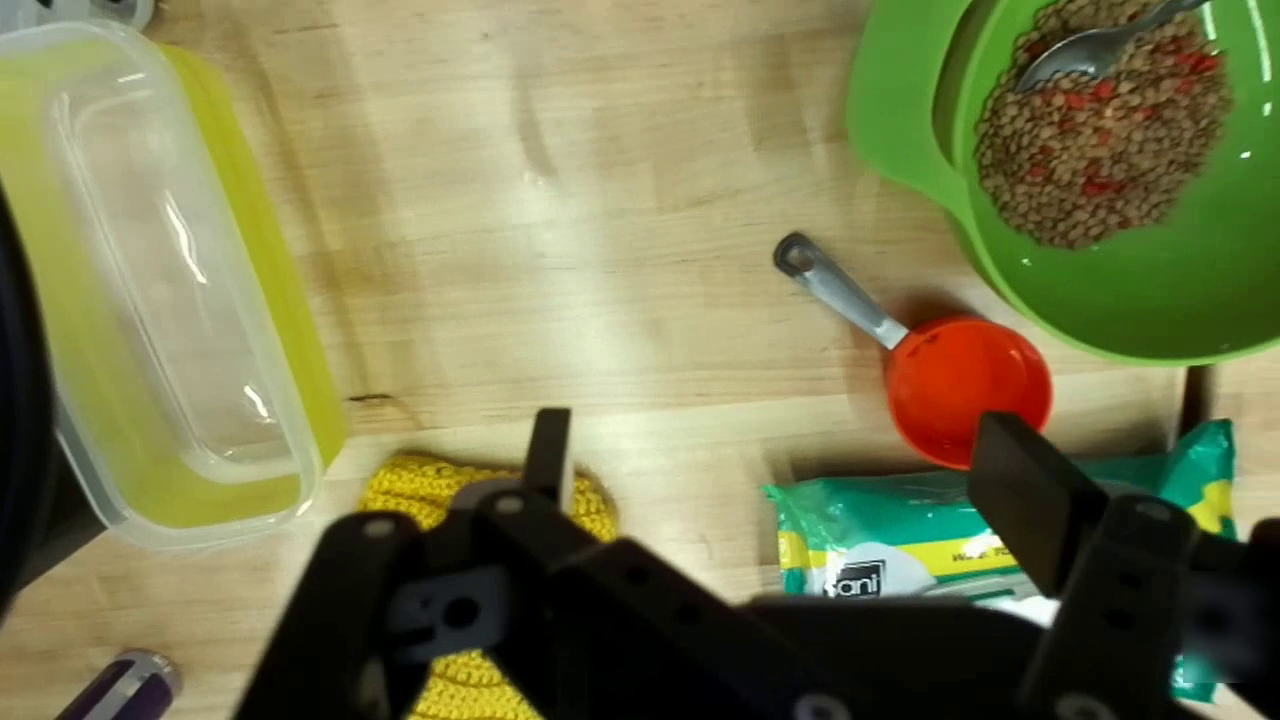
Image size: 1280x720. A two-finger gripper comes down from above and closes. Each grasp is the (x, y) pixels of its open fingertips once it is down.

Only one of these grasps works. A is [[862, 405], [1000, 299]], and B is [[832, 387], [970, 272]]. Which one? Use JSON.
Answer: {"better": "A", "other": "slips"}

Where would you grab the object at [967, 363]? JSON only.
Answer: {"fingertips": [[860, 410], [995, 292]]}

